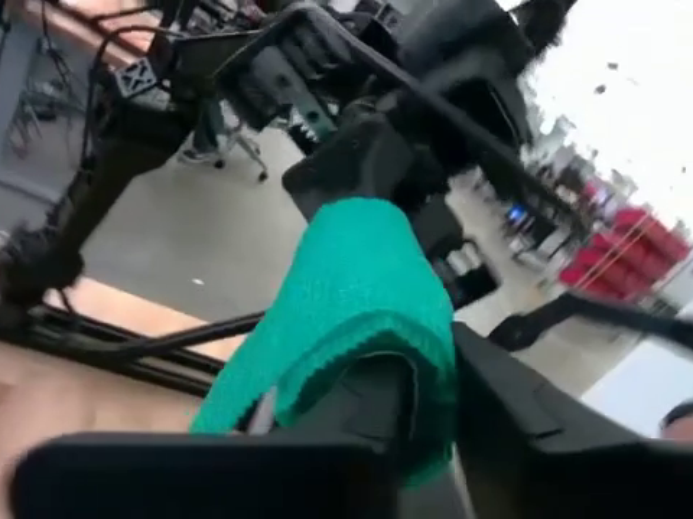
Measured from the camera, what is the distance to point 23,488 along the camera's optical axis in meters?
0.036

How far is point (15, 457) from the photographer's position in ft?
1.802

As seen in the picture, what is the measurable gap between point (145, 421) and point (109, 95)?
441 mm

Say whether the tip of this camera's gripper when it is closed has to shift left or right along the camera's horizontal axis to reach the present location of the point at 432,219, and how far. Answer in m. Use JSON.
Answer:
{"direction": "right", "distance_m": 0.030}

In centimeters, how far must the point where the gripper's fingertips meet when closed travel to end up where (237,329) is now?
63.7

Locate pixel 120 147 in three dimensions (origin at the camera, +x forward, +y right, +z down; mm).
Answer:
(494, -231, -115)

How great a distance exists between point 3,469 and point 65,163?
6.821 ft

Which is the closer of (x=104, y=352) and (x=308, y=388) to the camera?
(x=308, y=388)

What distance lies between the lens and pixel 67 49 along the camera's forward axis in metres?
1.666

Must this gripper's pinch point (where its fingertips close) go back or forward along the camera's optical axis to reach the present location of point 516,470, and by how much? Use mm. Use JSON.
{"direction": "back", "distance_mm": 49}

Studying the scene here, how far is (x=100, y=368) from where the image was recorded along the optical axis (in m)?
0.698

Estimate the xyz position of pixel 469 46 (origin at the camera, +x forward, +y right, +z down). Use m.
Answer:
(0.270, 0.073, -0.125)

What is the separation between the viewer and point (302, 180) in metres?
0.230

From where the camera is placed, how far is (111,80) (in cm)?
47.2

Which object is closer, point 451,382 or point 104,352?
point 451,382

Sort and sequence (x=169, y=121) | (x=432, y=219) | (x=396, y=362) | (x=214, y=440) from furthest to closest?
(x=169, y=121) > (x=432, y=219) > (x=396, y=362) > (x=214, y=440)

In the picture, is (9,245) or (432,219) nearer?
(432,219)

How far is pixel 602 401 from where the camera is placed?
3263mm

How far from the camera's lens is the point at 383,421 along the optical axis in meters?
0.061

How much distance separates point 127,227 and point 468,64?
2.343 meters

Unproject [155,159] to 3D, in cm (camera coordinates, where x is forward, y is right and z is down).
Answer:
(51.3, -20.4, -10.7)

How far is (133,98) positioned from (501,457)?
19.50 inches

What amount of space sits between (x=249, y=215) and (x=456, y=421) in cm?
312.3

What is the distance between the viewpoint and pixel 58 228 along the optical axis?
0.582 m

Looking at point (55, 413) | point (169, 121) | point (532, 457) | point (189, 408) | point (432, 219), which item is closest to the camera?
point (532, 457)

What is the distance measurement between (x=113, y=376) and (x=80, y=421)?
8.6cm

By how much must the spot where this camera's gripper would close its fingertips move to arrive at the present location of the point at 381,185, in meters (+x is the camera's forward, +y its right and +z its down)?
(0.105, -0.001, -0.054)
